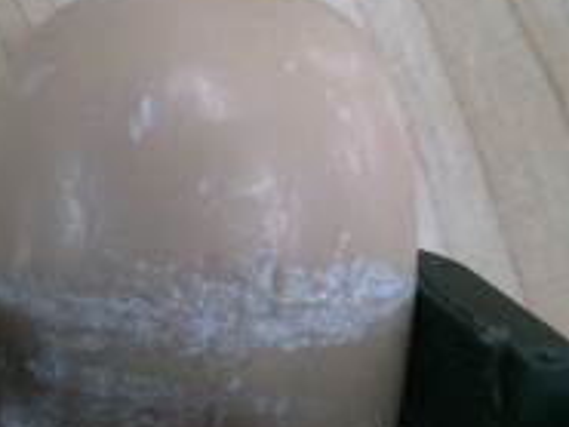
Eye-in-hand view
Question: What's the camera's distance to pixel (63, 379) in centimetres? Round it. Format: JSON
Answer: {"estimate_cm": 7}

Question: what is distance between pixel (309, 38) and the tan soap bar near (189, 287)
I need it in centimetres. Round it. Format: JSON
Answer: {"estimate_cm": 3}

Question: Is pixel (50, 53) or is pixel (558, 271) the farther one from the camera? Format: JSON
Answer: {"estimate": "pixel (558, 271)"}

Question: Depth to the tan soap bar near (189, 287), please. I need it in centimetres. Round it. Format: JSON
Answer: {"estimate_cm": 7}

Question: Could you work out the distance between pixel (139, 238) and pixel (63, 379) in centimetres? Round it. Format: JSON
Answer: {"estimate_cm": 2}

Question: Pixel (278, 238): less than 3cm from camera? Format: JSON
Answer: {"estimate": false}

Question: How far from the camera would you say pixel (139, 238) is in centimetres? Round it. Format: JSON
Answer: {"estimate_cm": 7}

